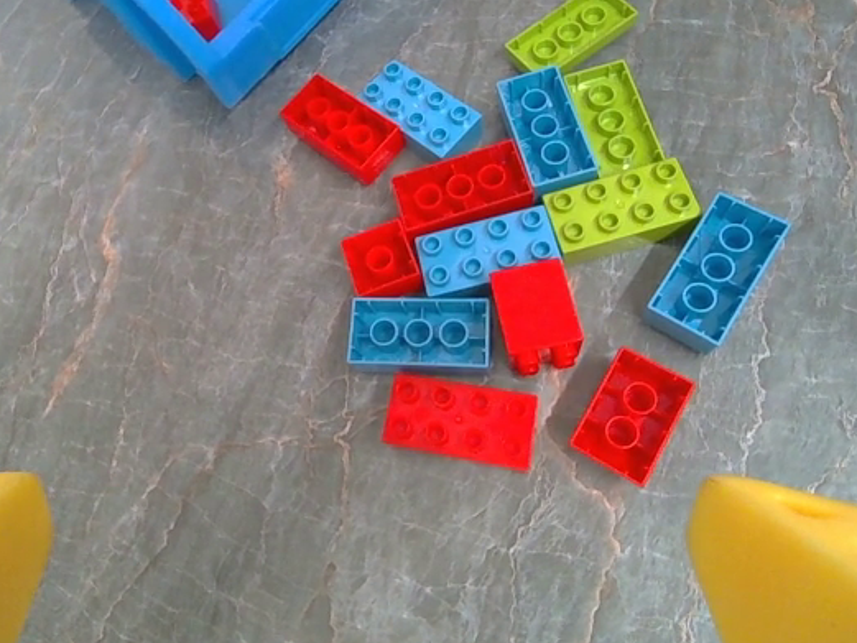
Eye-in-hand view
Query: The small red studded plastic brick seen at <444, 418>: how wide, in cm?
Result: ~3.1 cm
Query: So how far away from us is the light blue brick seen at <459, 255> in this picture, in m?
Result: ~0.307 m
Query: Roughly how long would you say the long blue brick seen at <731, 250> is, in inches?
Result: ~2.6 in
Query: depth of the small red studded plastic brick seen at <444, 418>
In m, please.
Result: ~0.282 m
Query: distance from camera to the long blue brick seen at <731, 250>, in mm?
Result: ~275 mm
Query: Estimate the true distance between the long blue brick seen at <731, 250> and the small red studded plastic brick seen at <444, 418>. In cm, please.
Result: ~14.2 cm
